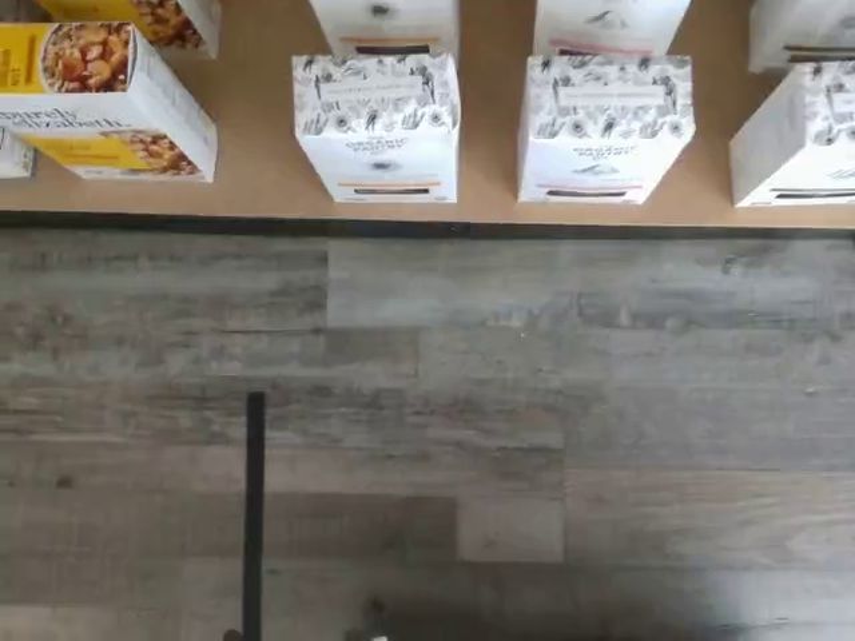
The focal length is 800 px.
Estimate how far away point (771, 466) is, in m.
0.804
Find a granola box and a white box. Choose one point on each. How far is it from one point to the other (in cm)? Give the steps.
Granola box: pixel (384, 27), depth ≈ 71.6 cm
White box: pixel (376, 119), depth ≈ 60.4 cm
Gap across the image ≈ 11.1 cm
Depth gap = 71.6 − 60.4 = 11.2 cm
Distance = √(gap across the image² + depth gap²) = √(11.1² + 11.2²) = 15.8 cm
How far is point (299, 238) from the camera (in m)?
0.859
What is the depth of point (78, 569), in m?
0.827
